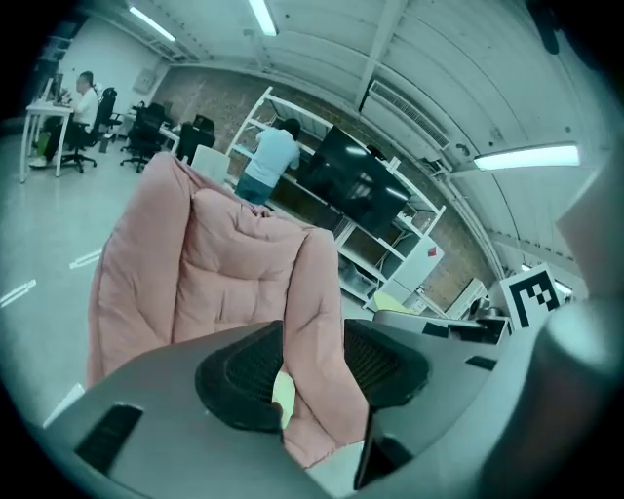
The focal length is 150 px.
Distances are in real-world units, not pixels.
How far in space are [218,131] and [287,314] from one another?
3423 millimetres

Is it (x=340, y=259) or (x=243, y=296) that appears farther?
(x=340, y=259)

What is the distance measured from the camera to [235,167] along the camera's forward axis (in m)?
2.227

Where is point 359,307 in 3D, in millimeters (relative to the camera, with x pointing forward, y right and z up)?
(2229, 739, -930)

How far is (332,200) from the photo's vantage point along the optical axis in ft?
5.163

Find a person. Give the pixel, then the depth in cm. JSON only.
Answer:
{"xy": [267, 157], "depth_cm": 130.4}

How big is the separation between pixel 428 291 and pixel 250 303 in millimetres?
3698

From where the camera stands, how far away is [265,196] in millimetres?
1545

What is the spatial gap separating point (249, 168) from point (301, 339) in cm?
160.5

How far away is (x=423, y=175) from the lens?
2.140m

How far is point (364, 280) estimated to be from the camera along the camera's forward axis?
2005 millimetres

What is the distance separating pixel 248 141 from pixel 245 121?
642mm

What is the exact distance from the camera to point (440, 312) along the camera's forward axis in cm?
256.8

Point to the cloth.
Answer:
[284, 397]

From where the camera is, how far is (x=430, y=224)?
1.760 m

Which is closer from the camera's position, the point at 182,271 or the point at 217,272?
the point at 182,271

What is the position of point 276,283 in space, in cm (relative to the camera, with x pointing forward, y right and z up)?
(47.5, -12.3, -11.1)

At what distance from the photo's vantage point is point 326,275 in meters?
0.517
